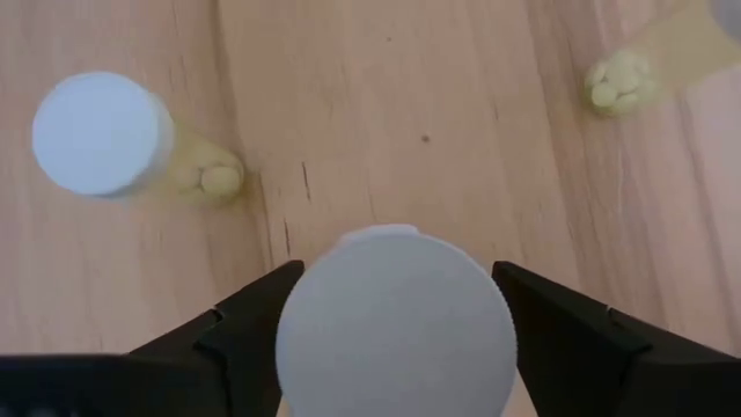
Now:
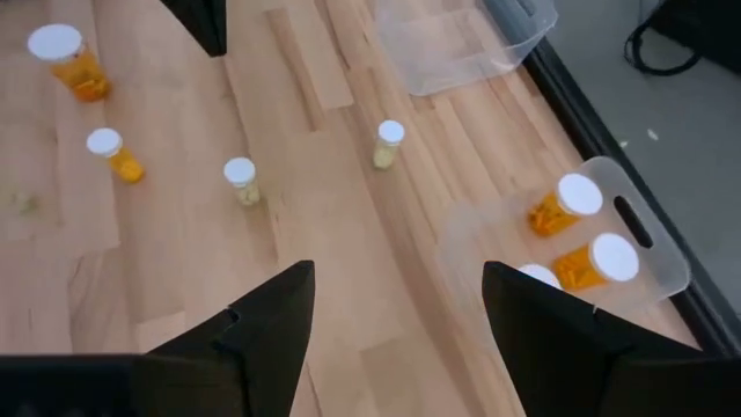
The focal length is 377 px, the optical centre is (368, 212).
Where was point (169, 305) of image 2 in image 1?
out of view
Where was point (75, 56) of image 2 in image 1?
out of view
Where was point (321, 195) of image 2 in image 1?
[418, 183]
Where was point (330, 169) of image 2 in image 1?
[452, 102]
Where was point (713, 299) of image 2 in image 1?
out of view
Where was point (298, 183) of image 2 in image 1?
[354, 141]
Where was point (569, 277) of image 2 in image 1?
out of view
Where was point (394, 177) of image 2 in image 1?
[636, 139]
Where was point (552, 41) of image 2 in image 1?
out of view
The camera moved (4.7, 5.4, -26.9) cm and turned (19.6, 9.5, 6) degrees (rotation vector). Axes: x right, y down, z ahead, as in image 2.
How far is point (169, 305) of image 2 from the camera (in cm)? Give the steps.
In image 1: out of view, so can't triangulate
Depth ≈ 34.1 cm
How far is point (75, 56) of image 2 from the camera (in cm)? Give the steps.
In image 1: out of view, so can't triangulate
Depth ≈ 36.5 cm
